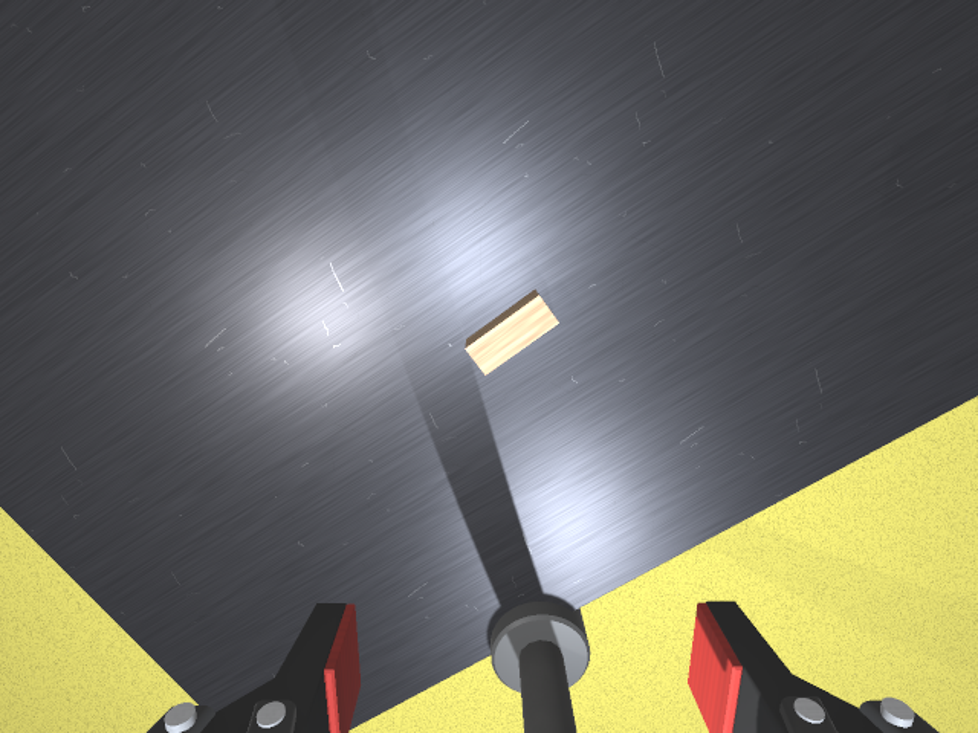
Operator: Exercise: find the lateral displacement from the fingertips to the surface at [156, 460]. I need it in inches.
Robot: Something like 11.1 inches to the left.
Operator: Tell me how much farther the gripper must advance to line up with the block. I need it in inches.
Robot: That'd be 11.4 inches.
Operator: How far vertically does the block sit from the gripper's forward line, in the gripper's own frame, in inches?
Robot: Looks like 0.4 inches up.
